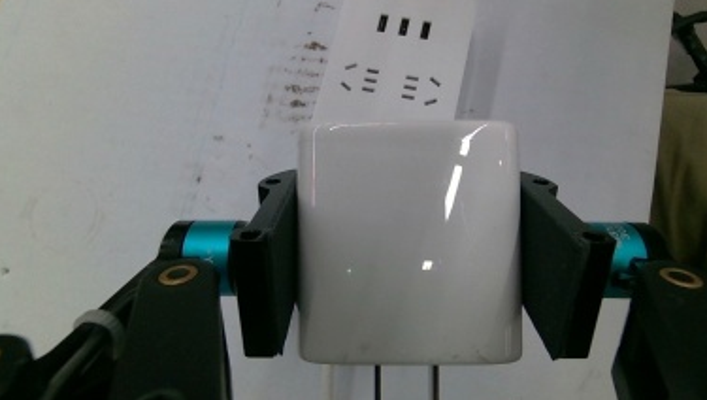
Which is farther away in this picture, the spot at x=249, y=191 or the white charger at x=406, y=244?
the spot at x=249, y=191

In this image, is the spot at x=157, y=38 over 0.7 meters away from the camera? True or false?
false

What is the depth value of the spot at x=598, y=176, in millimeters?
257 millimeters

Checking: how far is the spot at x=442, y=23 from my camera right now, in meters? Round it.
0.26 meters

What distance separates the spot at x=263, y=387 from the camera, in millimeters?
256 millimeters

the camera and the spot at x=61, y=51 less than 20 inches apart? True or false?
true

